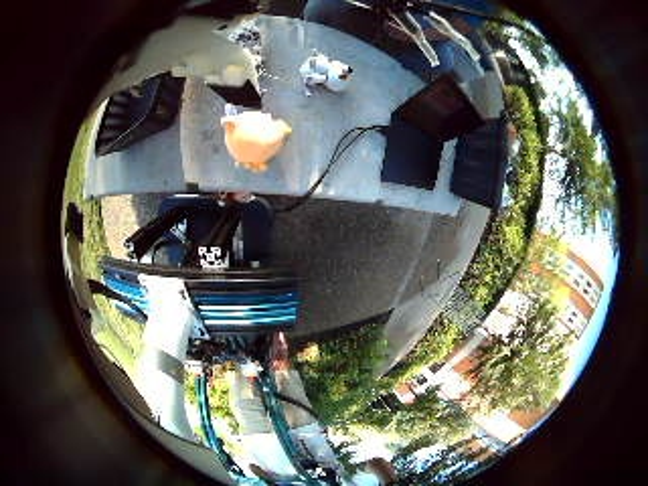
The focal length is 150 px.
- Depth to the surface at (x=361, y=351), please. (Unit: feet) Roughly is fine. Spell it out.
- five feet
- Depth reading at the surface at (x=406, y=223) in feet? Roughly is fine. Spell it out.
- five feet
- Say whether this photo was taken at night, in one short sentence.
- No, the scene is in bright daylight.
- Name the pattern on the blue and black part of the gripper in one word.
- Stripes
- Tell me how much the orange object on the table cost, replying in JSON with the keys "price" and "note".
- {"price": null, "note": "The price can't be told from the photo."}
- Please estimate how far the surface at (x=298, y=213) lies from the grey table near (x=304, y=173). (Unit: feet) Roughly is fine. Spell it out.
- two feet
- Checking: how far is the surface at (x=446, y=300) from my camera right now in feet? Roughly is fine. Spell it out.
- eleven feet
